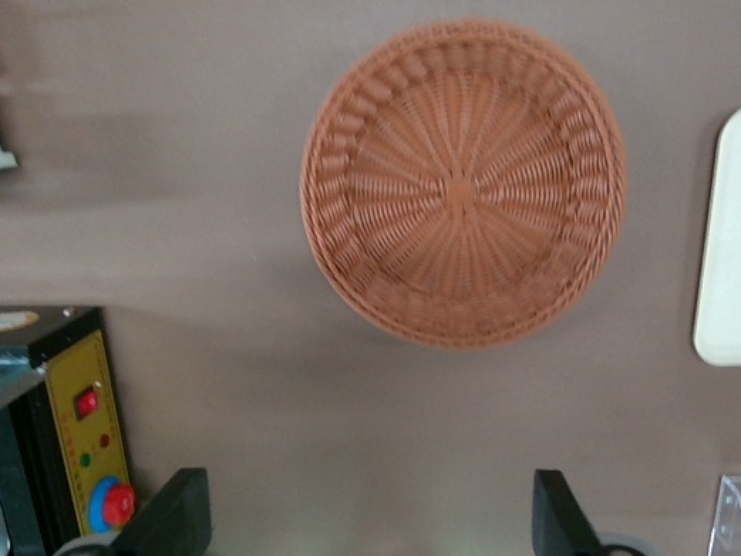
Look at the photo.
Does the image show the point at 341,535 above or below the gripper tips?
below
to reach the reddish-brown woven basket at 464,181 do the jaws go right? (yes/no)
yes
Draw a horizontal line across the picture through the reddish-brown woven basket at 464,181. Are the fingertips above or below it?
below
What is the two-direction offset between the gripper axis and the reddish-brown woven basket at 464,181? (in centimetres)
right by 6.1, up by 10.5
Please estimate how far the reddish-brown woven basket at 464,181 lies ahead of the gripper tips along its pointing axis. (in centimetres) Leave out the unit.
39.4
